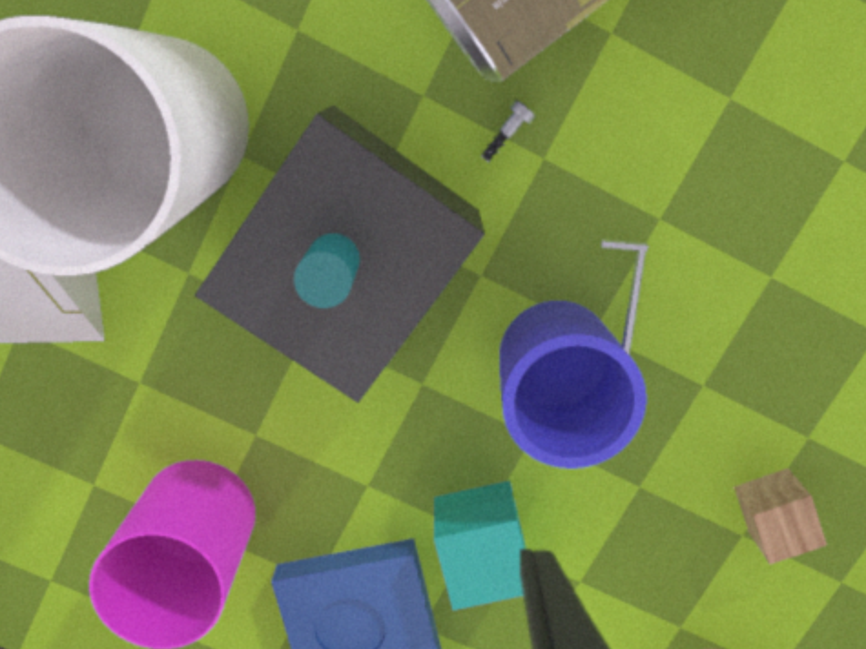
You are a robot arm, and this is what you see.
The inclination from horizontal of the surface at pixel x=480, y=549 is 0 deg.
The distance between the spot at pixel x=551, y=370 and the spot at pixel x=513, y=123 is 10.5 centimeters.
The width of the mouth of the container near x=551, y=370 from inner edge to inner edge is 4.5 centimeters.
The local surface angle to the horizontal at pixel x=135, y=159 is 0 deg.
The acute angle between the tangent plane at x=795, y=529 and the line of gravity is 90 deg.
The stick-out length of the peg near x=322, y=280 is 3.1 centimeters.
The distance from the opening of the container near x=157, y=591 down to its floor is 5.8 centimeters.
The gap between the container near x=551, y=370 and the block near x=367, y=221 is 3.8 centimeters.
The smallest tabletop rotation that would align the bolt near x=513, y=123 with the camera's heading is 37 deg.
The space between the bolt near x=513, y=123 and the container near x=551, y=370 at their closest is 6.4 centimeters.
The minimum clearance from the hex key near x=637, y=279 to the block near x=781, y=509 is 8.2 centimeters.
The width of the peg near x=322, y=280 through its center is 1.9 centimeters.
